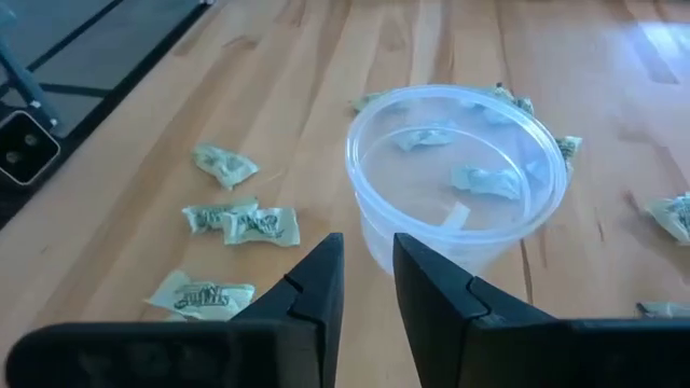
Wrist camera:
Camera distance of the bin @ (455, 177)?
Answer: Seen from the camera, the bin @ (455, 177) lies at a depth of 10.6 inches.
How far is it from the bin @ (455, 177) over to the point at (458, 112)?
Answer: Going straight from the bin @ (455, 177) to the point at (458, 112) covers 2.8 inches.
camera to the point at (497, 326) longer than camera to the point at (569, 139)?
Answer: Nope.
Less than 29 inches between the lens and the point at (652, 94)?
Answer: Yep.
